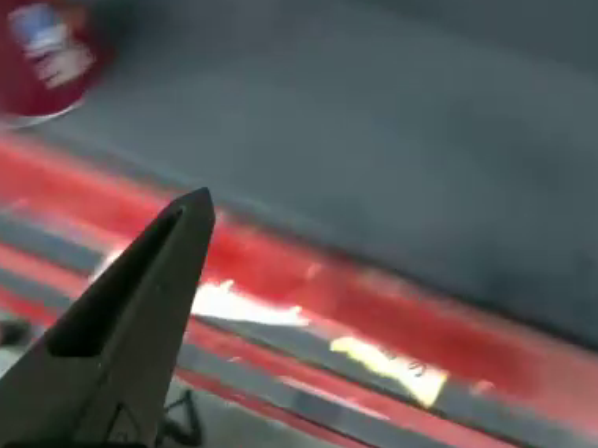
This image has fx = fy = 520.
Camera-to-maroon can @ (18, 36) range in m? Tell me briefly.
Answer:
I'd estimate 0.221 m.
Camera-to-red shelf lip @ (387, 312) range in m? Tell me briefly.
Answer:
I'd estimate 0.210 m.
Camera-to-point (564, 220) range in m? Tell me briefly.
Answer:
I'd estimate 0.211 m.
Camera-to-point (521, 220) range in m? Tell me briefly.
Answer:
I'd estimate 0.213 m.
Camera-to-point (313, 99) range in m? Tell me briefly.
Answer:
I'd estimate 0.248 m.
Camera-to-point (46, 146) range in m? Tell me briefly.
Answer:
I'd estimate 0.243 m.
